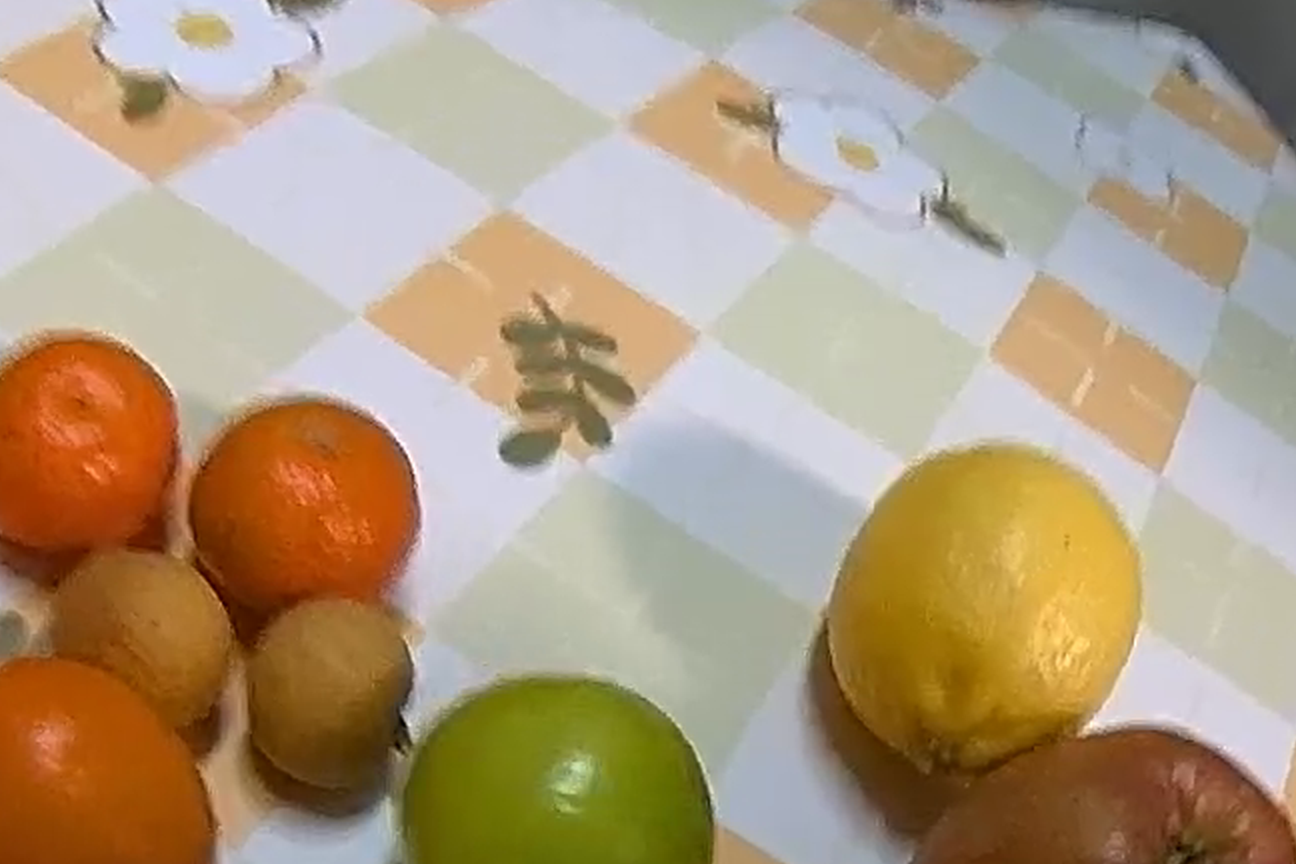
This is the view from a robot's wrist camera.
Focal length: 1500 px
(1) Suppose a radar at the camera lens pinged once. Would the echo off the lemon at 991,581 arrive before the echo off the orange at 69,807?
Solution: no
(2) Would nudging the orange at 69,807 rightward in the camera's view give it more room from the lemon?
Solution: no
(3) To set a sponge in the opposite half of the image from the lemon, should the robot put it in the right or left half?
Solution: left
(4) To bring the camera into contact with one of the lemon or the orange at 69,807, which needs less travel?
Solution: the orange
